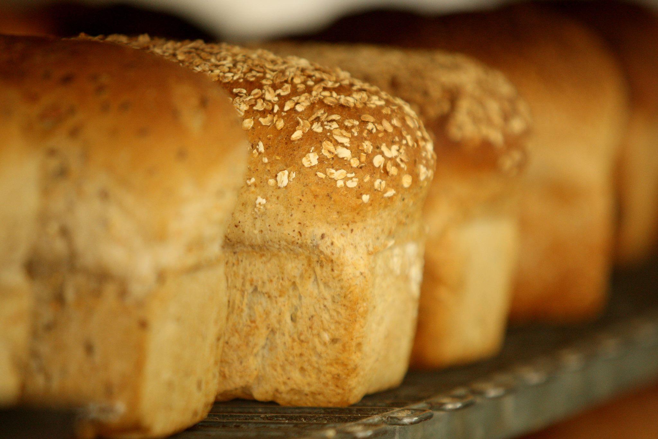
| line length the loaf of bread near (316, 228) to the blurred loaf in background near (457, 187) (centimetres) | 10.7 |
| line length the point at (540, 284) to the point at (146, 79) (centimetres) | 31.2 |
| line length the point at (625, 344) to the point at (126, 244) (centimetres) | 33.0 |
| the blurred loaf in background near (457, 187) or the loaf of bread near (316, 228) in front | loaf of bread |
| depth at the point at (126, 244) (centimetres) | 36.9 |
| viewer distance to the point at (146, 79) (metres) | 0.384 |
